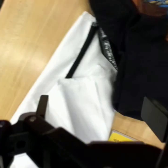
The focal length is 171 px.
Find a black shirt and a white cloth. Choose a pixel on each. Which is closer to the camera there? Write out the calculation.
Black shirt: pixel (151, 60), depth ≈ 32.2 cm
White cloth: pixel (81, 100), depth ≈ 36.4 cm
Depths: 32.2 < 36.4
Closer: black shirt
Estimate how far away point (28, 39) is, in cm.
34.9
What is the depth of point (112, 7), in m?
0.321
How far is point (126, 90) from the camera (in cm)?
33.8
